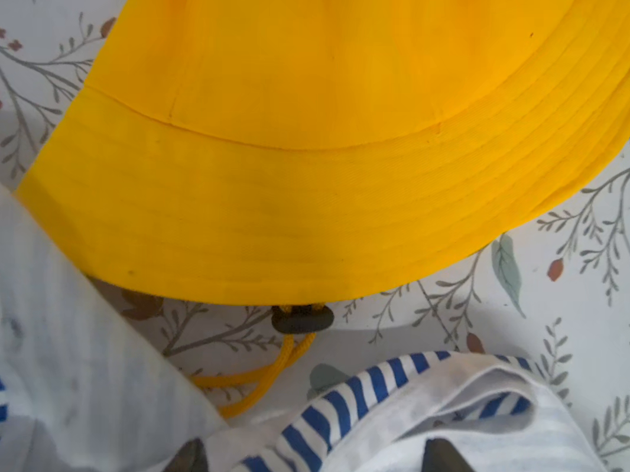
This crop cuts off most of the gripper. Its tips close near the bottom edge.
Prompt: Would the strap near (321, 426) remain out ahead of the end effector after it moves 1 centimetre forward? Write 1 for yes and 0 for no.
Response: 1

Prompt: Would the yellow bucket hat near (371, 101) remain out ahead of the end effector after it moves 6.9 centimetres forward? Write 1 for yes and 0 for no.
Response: 1

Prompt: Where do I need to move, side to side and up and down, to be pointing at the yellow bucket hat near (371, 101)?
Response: 1.5 centimetres to the right, then 6.4 centimetres up

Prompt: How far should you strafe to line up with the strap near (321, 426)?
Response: 0.3 centimetres to the left

